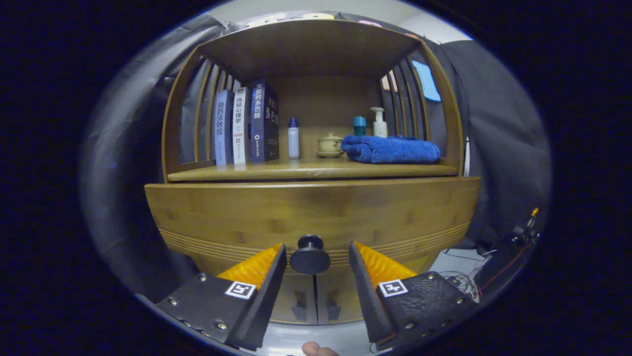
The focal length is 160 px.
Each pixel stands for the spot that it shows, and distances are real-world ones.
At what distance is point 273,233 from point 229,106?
41.0cm

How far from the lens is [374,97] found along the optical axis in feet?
1.641

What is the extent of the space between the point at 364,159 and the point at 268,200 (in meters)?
0.178

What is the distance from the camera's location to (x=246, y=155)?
0.396 metres

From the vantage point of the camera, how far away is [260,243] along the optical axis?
0.190m

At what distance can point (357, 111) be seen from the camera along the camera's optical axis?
0.514 meters

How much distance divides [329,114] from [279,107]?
180 millimetres

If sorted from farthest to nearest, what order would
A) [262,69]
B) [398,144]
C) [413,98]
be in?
1. [262,69]
2. [413,98]
3. [398,144]

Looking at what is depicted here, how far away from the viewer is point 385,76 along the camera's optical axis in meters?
0.447

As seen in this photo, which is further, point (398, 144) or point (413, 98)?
point (413, 98)

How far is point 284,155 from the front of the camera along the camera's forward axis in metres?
0.542

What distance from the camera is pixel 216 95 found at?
1.052 feet

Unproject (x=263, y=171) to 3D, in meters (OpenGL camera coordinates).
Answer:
(-0.071, 0.019, -0.198)

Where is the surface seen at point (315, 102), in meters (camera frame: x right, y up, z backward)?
(-0.013, 0.332, -0.502)

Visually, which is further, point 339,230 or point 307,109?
point 307,109

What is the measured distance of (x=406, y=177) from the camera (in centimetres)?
21.1

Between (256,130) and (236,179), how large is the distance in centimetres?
24.2

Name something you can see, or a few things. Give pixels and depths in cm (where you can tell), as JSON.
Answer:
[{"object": "folded blue towel", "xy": [390, 149], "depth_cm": 24.9}, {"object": "knobbed drawer", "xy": [309, 254]}, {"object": "small bottle", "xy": [293, 138], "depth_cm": 44.7}, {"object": "bamboo cabinet", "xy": [311, 212], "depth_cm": 18.0}]
